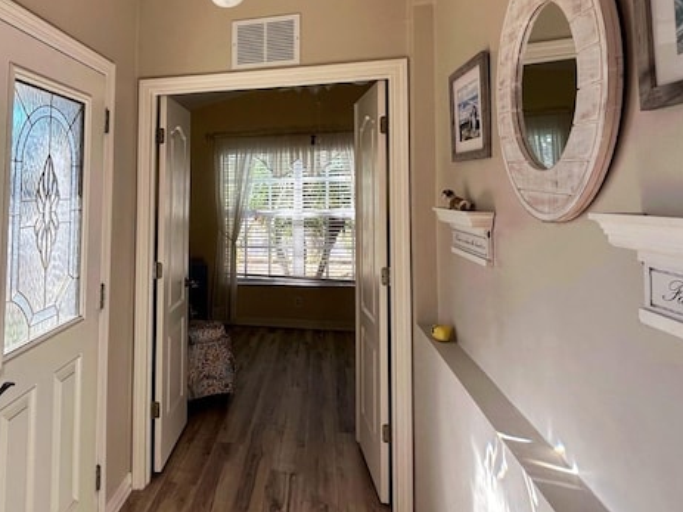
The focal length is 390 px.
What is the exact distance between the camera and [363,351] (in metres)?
2.43

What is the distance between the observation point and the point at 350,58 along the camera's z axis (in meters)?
1.92

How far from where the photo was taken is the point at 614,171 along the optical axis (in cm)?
71

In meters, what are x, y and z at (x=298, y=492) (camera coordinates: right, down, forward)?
(-0.24, 1.26, 2.15)

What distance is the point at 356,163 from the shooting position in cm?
249

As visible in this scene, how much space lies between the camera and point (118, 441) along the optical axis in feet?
6.34

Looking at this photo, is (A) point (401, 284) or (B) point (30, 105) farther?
(A) point (401, 284)

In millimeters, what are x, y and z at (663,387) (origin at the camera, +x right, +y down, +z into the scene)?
(449, 184, 626)

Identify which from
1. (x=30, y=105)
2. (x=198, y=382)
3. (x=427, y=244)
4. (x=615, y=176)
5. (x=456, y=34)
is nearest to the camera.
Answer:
(x=615, y=176)

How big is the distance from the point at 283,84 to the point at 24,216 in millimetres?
1305

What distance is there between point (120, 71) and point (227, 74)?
1.74ft

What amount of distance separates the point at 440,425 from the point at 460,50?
139cm

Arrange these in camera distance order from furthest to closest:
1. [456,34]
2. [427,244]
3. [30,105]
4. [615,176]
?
[427,244]
[456,34]
[30,105]
[615,176]

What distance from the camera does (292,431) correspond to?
2718 mm

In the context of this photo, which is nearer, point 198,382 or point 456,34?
point 456,34

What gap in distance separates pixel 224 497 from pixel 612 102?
229cm

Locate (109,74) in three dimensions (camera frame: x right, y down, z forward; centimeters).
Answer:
(-110, -86, 171)

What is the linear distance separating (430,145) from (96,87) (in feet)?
5.08

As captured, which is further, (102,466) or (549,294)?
(102,466)

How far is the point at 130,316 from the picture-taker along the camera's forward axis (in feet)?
6.55

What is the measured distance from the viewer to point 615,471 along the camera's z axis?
73cm

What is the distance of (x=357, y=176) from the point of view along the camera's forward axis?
2458 millimetres

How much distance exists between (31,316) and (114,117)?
1.00 meters
